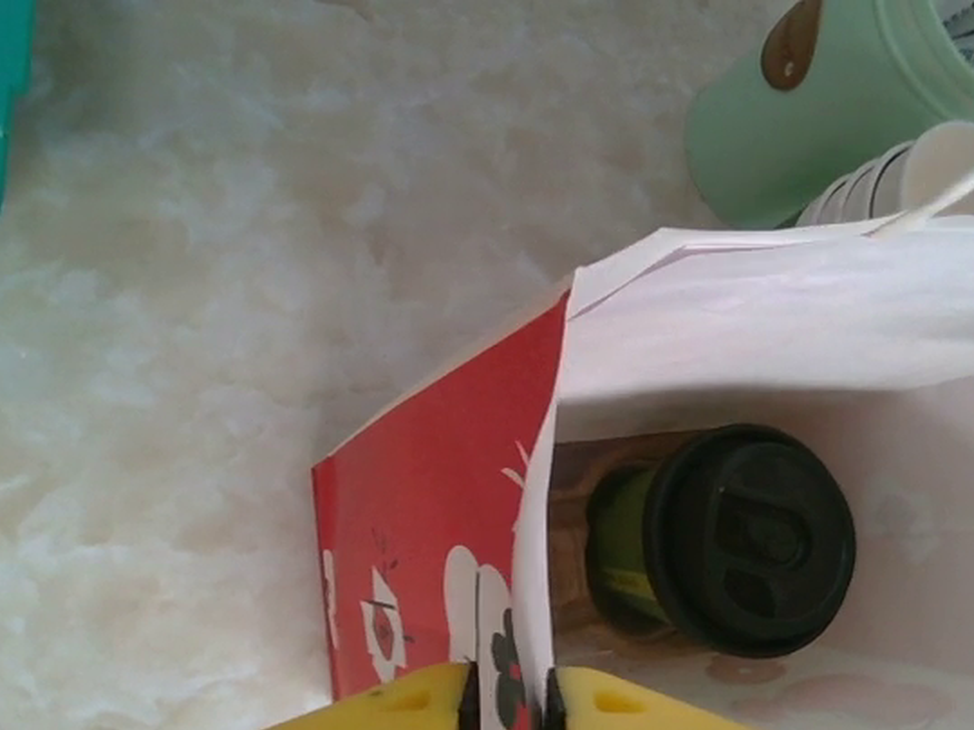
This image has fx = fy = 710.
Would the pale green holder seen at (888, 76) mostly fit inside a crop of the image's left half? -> no
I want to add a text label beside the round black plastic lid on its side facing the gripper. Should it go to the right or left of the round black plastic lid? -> left
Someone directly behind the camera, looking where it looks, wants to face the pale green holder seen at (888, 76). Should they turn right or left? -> right
